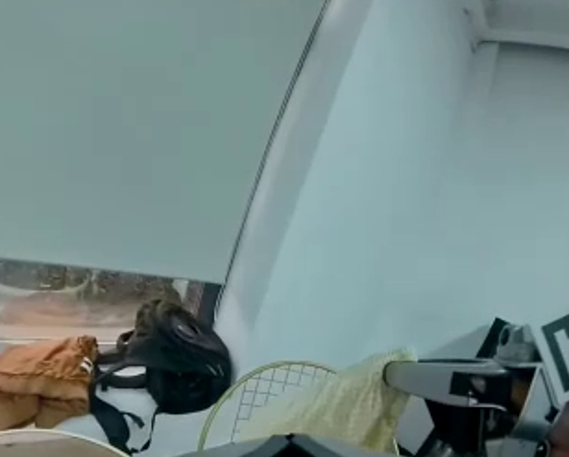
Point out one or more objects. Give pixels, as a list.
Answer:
- cloth (344,402)

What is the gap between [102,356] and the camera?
771 millimetres

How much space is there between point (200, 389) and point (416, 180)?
1374 millimetres

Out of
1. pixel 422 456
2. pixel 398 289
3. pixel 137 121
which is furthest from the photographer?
pixel 398 289

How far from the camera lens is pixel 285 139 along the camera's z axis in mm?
1033

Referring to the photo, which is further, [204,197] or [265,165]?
[265,165]

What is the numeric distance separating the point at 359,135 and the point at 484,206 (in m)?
0.92

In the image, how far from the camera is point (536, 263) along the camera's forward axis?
1.12 meters

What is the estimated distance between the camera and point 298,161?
95.4cm

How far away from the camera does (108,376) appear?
2.569 ft

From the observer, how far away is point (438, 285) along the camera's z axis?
1.44m

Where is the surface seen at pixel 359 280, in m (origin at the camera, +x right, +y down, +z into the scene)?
(0.353, 0.235, 1.271)

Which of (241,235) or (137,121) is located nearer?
(137,121)

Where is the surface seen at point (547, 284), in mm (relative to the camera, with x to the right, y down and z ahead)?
(1307, 198, 1058)

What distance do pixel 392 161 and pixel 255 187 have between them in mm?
619

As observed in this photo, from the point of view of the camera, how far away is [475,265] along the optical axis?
1.33 m

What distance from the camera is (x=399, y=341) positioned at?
1.48 m

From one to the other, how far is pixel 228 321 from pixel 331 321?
47.7 cm
